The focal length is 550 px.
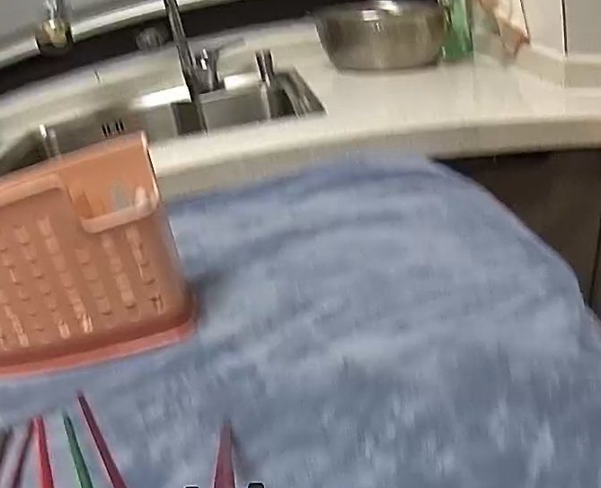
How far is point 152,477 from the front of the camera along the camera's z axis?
0.937ft

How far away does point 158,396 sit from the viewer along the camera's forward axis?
0.34 metres

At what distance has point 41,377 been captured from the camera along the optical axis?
15.32 inches

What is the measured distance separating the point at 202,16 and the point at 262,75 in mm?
246

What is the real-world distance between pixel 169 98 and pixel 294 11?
351mm

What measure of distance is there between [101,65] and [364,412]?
1111 mm

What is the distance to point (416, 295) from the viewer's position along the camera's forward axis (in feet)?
1.33

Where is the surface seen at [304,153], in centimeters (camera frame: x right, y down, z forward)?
(0.6, -10.6, 64.6)

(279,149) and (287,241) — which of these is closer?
(287,241)

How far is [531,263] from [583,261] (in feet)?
1.35

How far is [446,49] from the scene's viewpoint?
40.93 inches

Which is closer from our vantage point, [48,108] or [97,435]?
[97,435]

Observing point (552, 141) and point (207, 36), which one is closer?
point (552, 141)

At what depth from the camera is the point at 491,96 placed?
752mm

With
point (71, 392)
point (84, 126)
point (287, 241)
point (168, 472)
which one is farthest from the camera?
point (84, 126)

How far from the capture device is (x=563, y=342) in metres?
0.33

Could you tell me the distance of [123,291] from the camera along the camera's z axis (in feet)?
1.26

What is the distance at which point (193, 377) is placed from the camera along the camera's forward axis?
35.4 centimetres

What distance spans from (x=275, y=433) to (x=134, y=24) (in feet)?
3.59

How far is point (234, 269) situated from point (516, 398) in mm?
266

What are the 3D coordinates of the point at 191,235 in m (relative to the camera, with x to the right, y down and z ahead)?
(-0.109, -0.010, 0.558)

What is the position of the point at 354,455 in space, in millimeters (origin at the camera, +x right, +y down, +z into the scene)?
(30, 111, 280)

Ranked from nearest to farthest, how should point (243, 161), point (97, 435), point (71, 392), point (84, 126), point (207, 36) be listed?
1. point (97, 435)
2. point (71, 392)
3. point (243, 161)
4. point (84, 126)
5. point (207, 36)
